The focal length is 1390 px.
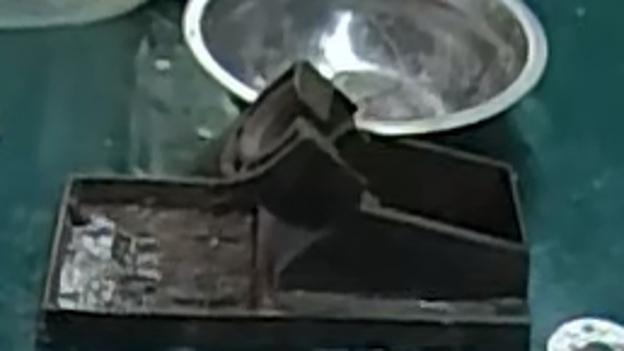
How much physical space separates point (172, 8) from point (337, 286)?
161mm

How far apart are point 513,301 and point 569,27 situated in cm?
20.2

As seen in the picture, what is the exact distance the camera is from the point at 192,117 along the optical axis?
50.7cm

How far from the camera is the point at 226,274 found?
443 mm

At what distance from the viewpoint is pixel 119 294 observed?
43.1cm

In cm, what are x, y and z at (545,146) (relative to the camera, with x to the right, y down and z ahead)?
(8.6, -1.1, 51.0)

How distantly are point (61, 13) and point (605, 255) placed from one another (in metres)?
0.237

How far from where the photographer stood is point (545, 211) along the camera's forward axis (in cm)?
48.3

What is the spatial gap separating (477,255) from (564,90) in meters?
0.140

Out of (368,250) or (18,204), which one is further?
(18,204)

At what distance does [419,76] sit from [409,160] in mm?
113

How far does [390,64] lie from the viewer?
0.549 meters

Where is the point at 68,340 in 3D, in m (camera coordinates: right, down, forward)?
(-0.072, 0.049, 0.415)

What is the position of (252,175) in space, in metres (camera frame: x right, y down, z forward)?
(-0.017, 0.000, 0.410)

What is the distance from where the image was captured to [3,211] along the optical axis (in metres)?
0.466

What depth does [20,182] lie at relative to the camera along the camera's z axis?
0.479 metres

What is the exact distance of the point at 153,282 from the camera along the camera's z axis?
0.434m

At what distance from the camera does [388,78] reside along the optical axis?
0.540 metres

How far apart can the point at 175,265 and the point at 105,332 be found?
3.7 cm
